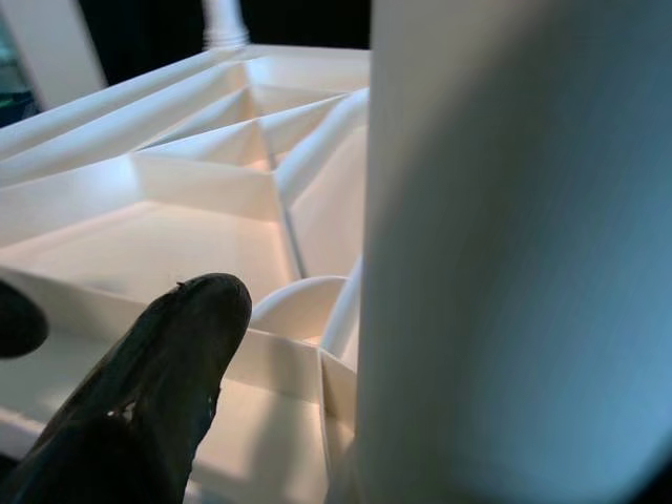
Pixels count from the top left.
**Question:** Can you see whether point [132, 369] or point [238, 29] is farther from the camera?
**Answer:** Point [238, 29]

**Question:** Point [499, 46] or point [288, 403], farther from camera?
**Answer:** Point [288, 403]

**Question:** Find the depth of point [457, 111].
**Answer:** 6.1 centimetres

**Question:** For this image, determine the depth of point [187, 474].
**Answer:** 6.7 centimetres

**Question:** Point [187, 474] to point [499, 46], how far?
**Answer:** 7.8 centimetres

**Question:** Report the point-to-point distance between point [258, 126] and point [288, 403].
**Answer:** 23.0 centimetres

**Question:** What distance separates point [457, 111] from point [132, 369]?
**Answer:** 6.0 centimetres

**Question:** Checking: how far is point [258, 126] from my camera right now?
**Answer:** 31.3 centimetres

